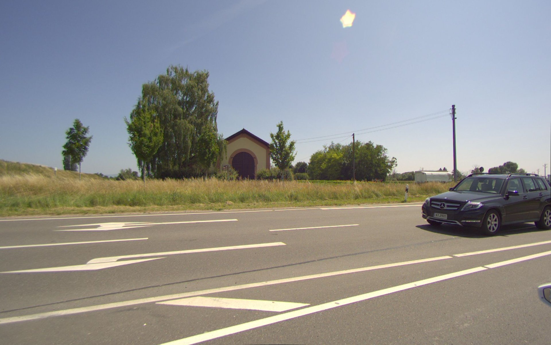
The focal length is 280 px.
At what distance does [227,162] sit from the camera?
44.5 meters

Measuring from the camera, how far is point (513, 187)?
29.1 ft

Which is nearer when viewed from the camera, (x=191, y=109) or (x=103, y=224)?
(x=103, y=224)

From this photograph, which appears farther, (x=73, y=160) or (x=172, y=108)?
(x=172, y=108)

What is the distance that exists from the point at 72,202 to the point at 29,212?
2690 mm

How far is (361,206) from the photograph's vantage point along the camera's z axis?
12.9 m

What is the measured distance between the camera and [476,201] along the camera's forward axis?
7.83 m

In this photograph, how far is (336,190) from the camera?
61.8 ft

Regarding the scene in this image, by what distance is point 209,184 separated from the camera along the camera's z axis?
16.2 metres

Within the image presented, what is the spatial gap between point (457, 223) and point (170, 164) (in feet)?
124

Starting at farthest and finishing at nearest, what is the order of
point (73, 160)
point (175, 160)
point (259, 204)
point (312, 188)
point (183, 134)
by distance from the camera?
1. point (175, 160)
2. point (183, 134)
3. point (73, 160)
4. point (312, 188)
5. point (259, 204)

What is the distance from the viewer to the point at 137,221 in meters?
8.23

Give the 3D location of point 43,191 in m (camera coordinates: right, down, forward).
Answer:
(-11.30, 0.77, 13.63)

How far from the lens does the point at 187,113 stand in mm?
40719

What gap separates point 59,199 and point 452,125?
39.5 metres

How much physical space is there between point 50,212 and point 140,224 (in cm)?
484

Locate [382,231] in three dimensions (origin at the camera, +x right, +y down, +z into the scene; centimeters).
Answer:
(280, 146, 752)

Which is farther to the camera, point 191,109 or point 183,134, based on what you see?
point 191,109

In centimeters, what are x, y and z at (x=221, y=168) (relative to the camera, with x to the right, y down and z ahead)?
(-744, -77, 3766)

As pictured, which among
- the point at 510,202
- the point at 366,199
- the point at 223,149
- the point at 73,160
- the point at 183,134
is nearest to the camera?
the point at 510,202

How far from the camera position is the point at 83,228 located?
23.7 ft

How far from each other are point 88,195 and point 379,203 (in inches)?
563

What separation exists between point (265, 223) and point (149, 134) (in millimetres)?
12643
